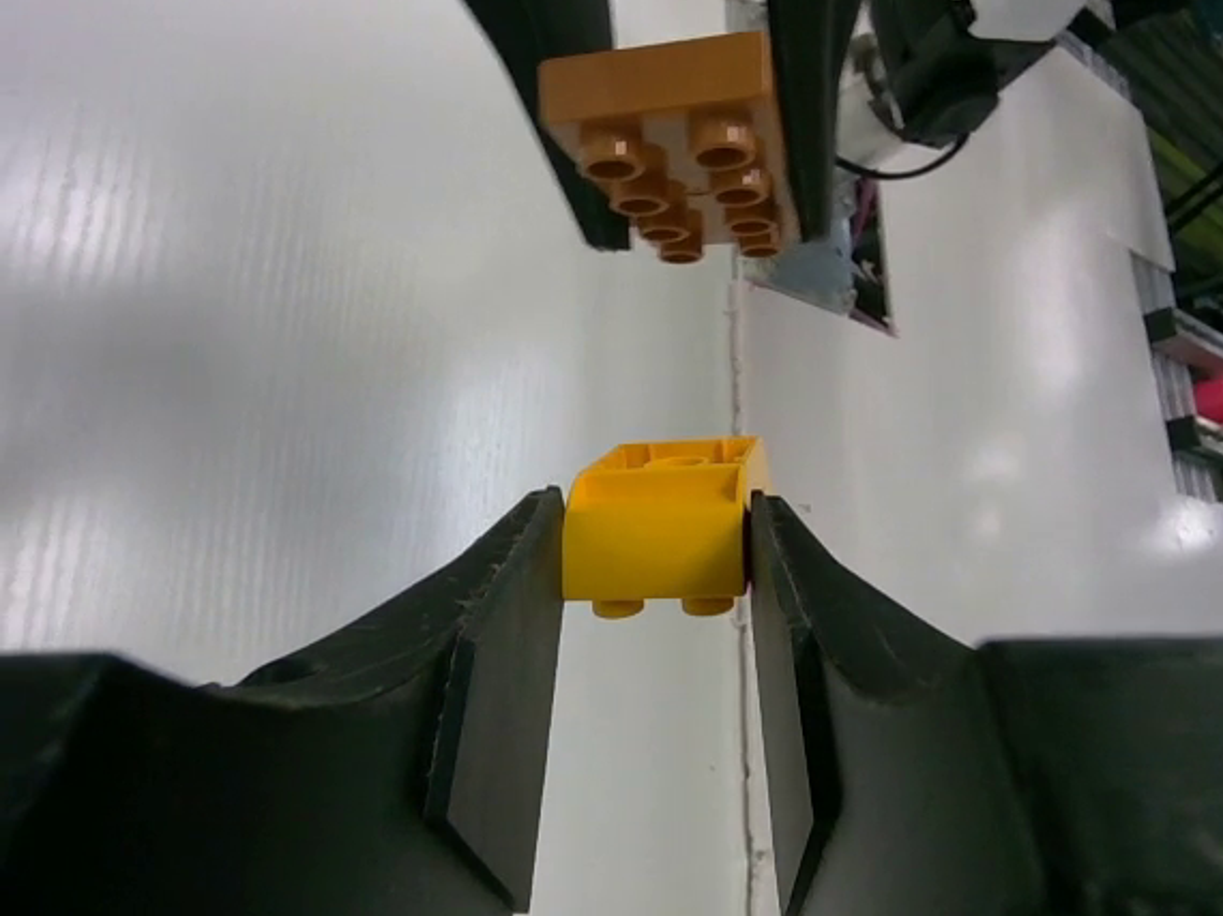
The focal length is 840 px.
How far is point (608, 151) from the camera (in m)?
0.118
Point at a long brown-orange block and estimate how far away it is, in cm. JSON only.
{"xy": [670, 125], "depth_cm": 11.7}
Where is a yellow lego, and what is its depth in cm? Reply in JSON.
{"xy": [655, 511], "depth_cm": 14.1}
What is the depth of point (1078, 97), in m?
0.852
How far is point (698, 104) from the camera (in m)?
0.113
